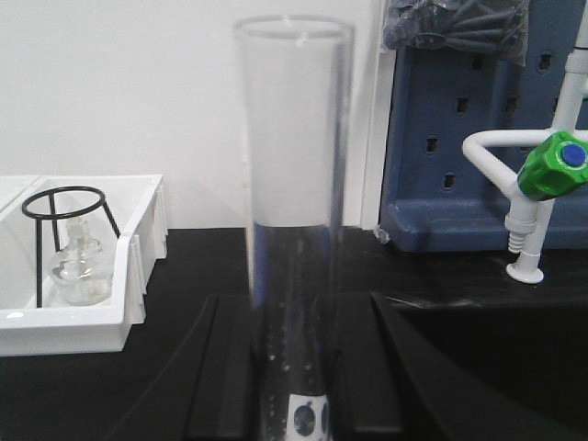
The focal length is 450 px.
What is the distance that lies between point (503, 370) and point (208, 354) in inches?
22.56

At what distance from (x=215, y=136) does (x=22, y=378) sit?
368 mm

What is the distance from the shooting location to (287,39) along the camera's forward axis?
0.252 feet

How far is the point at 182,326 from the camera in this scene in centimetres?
49.1

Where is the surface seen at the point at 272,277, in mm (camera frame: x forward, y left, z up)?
(92, 4, -14)

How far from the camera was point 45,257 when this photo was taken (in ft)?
1.612

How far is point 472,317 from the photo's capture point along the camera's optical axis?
533 mm

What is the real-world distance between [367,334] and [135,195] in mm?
551

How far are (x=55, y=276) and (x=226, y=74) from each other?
1.062 ft

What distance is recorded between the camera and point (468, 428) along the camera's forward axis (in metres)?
0.064

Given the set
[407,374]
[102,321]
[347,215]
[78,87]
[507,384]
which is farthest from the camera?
[347,215]

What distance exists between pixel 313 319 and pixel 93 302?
488 mm

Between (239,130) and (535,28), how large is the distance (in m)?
0.402

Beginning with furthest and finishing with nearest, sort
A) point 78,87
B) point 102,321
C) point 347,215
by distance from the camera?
point 347,215
point 78,87
point 102,321

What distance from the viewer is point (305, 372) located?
9.3cm

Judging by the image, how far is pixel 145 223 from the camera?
517mm

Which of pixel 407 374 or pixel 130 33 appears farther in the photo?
pixel 130 33

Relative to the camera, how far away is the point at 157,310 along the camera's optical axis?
515 millimetres

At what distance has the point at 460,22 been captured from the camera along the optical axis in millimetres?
511

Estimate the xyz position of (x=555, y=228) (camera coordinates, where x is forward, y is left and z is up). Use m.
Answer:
(0.614, -0.353, -0.025)

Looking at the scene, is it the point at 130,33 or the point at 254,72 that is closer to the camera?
the point at 254,72

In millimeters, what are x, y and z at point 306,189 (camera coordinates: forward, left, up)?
(85, -3, 4)

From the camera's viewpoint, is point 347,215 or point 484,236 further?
point 347,215
